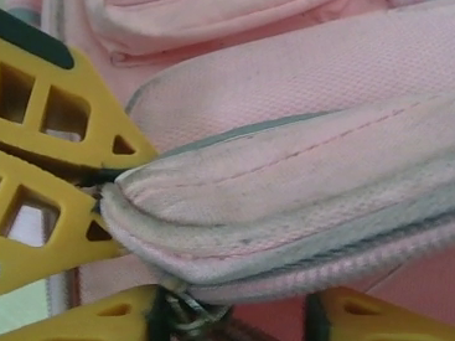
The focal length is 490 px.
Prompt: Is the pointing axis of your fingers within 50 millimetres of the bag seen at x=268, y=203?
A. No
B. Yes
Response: B

